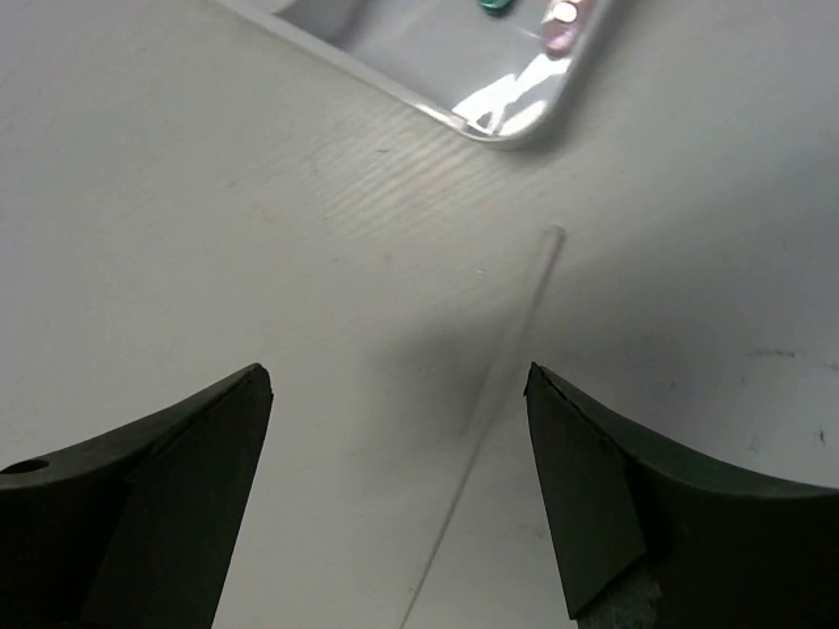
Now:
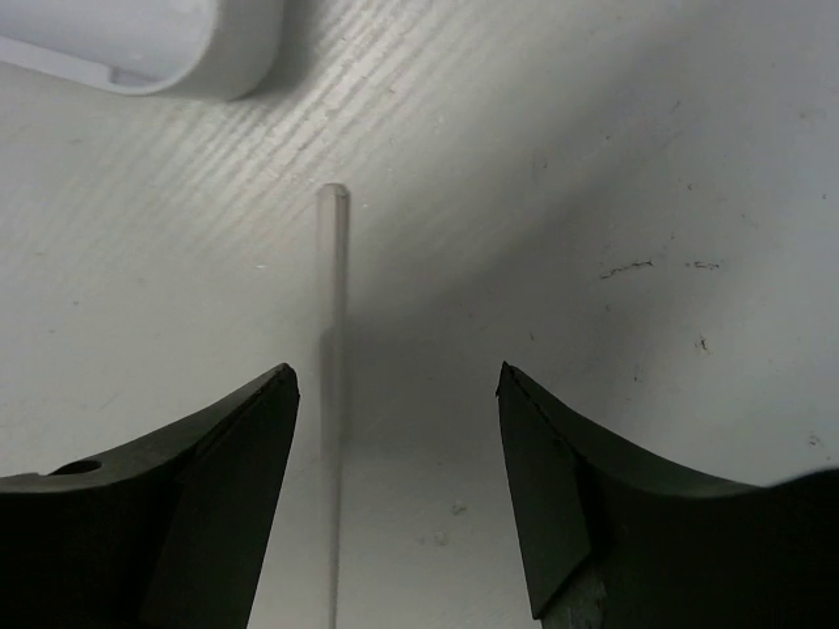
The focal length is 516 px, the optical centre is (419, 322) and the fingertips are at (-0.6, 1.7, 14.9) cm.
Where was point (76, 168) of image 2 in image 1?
[375, 168]
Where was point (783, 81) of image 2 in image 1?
out of view
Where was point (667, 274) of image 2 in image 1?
[804, 367]
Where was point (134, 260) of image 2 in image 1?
[388, 241]
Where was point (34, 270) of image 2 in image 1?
[317, 229]
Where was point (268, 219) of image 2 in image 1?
[497, 239]
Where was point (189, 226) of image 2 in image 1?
[438, 228]
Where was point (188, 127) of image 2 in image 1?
[464, 160]
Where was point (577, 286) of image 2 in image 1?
[724, 356]
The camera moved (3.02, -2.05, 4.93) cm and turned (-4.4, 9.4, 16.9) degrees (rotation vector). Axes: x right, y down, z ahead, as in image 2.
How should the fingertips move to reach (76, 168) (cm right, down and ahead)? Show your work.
Same point in image 1: (375, 168)
Lens distortion: small
Without the rotation = (375, 168) rotated by (4.4, -9.4, -16.9) degrees = (234, 152)
Disparity in x = 234 - 76 = 158 px
Pixels from centre = 234 - 419 = -185 px
Depth = (focal length · move right - pixels from centre · move ahead) / disparity = (516 · 3.02 - (-185) · 4.93) / 158 = (1558.32 - (-912.05)) / 158 = 2470.37 / 158 = 15.6 cm
Right of the camera = (x - centre x) · depth / focal length = (76 - 419) · 15.6 / 516 = -10.4 cm
Down from the camera = (y - centre y) · depth / focal length = (168 - 322) · 15.6 / 516 = -4.7 cm
Offset = (right, down, depth) - fingertips = (-10.4, -4.7, 15.6) - (-0.6, 1.7, 14.9) = (-9.8, -6.4, 0.7) cm
Would the fingertips close on that exact spot? no
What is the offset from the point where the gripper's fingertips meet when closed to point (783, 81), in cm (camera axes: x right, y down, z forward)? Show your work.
Same point in image 1: out of view, so can't triangulate
Estimated depth ≈ 13.6 cm
Right of the camera = (x - centre x) · depth / focal length = (783 - 419) · 13.6 / 516 = 9.6 cm
Down from the camera = (y - centre y) · depth / focal length = (81 - 322) · 13.6 / 516 = -6.4 cm
Offset = (right, down, depth) - fingertips = (9.6, -6.4, 13.6) - (-0.6, 1.7, 14.9) = (10.2, -8.1, -1.3) cm
Would the fingertips close on that exact spot? no
